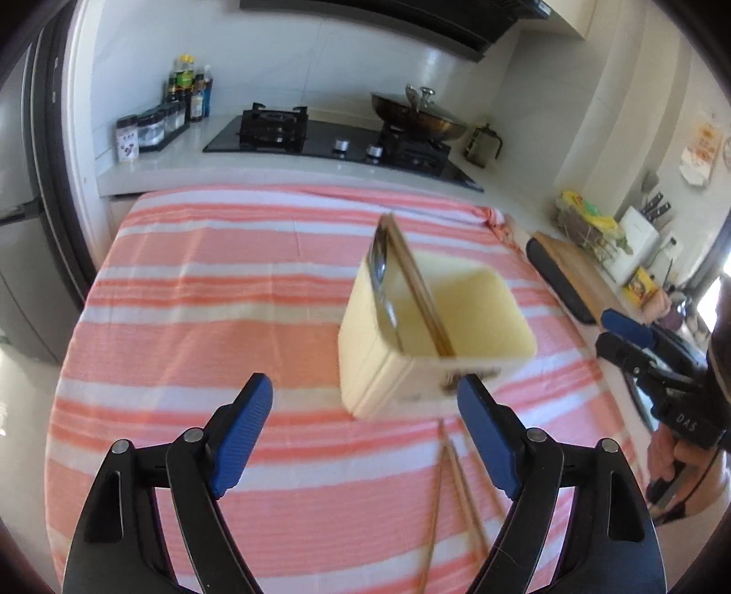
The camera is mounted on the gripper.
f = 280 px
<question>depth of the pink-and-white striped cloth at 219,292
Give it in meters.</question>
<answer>0.325 m</answer>
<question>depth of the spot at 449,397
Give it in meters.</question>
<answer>0.238 m</answer>
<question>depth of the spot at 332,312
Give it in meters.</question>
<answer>0.352 m</answer>
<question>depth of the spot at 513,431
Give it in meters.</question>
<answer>0.072 m</answer>
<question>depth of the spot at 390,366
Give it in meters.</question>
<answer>0.192 m</answer>
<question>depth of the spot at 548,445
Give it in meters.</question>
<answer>0.063 m</answer>
